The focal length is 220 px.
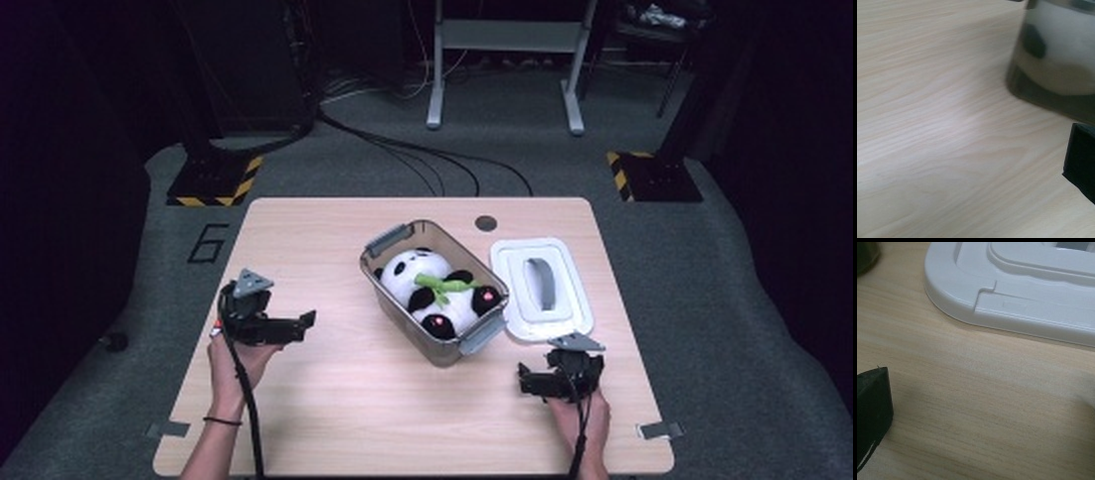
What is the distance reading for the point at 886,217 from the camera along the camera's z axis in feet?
0.569

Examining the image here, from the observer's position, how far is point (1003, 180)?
0.697 ft

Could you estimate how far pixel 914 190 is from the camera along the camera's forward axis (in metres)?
0.191

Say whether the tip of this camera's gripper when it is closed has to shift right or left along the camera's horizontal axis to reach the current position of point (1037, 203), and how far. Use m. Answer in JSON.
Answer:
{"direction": "right", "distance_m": 0.064}

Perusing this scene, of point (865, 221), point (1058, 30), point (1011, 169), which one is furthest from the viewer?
point (1011, 169)

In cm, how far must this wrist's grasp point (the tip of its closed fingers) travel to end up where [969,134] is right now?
12.0

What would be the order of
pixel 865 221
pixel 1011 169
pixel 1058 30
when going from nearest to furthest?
pixel 865 221
pixel 1058 30
pixel 1011 169

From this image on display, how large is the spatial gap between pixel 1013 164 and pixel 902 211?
11.5 centimetres

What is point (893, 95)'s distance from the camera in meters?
0.242

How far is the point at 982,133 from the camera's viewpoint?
0.237m

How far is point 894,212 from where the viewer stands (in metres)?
0.177

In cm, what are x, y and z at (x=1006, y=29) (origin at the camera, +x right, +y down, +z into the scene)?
(4.5, -14.0, 34.7)

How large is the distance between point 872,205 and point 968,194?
0.086 meters

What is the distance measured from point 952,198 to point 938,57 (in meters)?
0.186

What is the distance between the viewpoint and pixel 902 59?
0.906 feet

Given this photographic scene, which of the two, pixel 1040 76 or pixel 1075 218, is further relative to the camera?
pixel 1040 76

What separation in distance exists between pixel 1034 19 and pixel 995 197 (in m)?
0.165

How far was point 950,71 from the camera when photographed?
10.95 inches

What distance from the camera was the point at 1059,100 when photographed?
0.833 feet

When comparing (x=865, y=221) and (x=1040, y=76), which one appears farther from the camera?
(x=1040, y=76)

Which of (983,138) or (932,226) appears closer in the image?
(932,226)

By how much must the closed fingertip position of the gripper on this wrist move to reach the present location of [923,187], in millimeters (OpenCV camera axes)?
(-40, 55, 80)

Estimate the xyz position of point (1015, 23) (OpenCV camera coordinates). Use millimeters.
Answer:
(61, -154, 359)

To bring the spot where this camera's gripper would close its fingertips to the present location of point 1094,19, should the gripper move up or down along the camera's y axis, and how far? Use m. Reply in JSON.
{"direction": "up", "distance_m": 0.086}

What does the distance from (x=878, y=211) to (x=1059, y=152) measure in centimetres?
18.8

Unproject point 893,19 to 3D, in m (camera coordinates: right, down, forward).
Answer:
(-0.130, -0.157, 0.320)

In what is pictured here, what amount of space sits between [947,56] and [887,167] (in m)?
0.171
